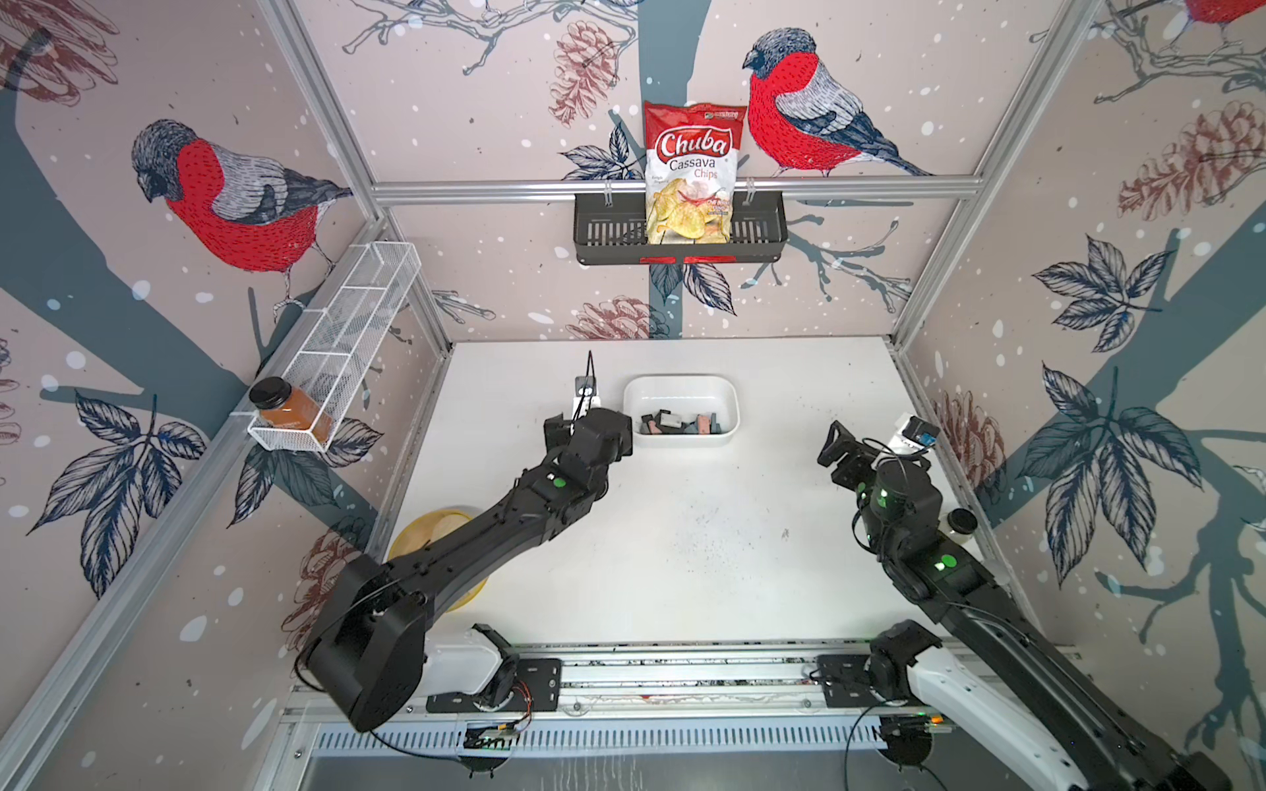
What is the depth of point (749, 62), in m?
0.820
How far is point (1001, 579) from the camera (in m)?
0.741
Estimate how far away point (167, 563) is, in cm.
52.5
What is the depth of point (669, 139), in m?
0.866
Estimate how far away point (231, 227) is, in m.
0.661
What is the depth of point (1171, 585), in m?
0.636
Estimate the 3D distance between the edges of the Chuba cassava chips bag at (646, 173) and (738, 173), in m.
0.168
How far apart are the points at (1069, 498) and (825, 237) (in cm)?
66.3
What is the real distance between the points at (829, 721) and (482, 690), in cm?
50.9
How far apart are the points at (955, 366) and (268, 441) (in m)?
1.307
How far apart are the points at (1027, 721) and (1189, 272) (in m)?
0.580
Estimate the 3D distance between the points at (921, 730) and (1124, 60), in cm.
100.2
